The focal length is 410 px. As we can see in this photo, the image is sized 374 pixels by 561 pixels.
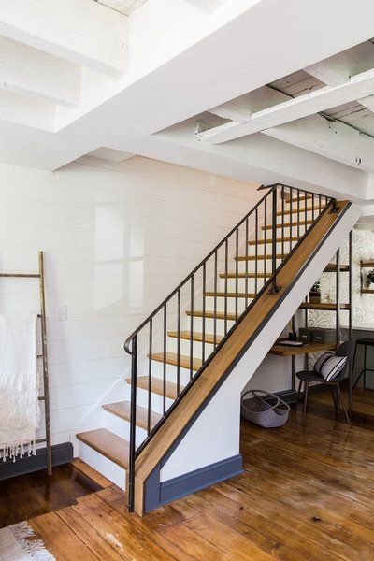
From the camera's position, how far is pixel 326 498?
269cm

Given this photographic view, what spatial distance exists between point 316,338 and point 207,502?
280 cm

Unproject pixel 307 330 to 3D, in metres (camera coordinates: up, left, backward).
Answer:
(-0.61, -1.47, -5.05)

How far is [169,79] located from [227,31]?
0.37 m

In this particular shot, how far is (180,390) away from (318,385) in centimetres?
304

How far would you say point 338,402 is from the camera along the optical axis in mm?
4555

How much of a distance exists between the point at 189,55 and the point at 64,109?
1.00 meters

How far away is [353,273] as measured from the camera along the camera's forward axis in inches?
237

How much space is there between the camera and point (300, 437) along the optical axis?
3.81 m

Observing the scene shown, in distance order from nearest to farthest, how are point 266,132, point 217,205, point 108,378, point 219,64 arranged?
point 219,64
point 266,132
point 108,378
point 217,205

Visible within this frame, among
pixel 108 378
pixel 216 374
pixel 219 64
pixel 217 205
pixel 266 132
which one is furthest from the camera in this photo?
pixel 217 205

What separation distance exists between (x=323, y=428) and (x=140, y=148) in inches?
126

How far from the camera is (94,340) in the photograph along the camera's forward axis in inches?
135

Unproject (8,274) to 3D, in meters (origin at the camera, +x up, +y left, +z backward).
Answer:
(0.04, 1.28, -2.97)

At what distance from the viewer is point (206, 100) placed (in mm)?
1787

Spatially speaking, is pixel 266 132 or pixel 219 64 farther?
pixel 266 132

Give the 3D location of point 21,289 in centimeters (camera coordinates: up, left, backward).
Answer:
(-7, 122, -306)

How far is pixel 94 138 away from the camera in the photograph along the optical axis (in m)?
2.37

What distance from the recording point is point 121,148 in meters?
2.48

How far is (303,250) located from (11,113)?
2.47 m

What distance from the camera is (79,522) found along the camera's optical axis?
7.89 feet

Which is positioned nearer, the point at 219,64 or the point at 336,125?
the point at 219,64

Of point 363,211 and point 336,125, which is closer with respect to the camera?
point 336,125
